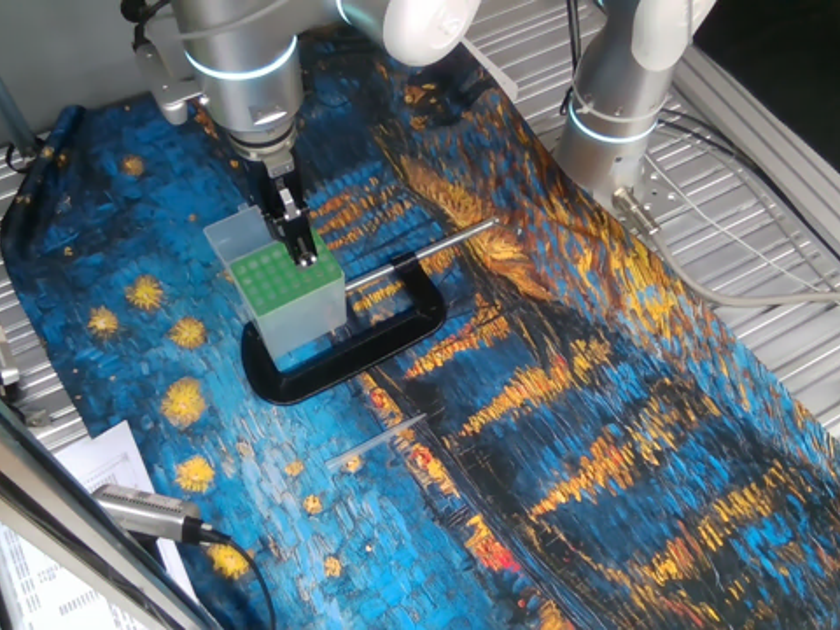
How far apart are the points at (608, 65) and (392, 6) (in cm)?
46.0
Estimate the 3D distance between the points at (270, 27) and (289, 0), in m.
0.028
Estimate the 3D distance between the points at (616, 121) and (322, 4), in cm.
52.1
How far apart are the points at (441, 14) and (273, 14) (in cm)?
14.1
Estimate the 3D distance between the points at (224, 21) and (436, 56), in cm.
17.7
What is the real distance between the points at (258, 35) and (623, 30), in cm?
48.2
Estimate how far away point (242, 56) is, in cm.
68.9
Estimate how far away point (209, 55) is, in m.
0.689
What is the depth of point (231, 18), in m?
0.653
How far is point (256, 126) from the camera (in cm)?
76.4
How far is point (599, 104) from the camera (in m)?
1.065
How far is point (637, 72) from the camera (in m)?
1.001
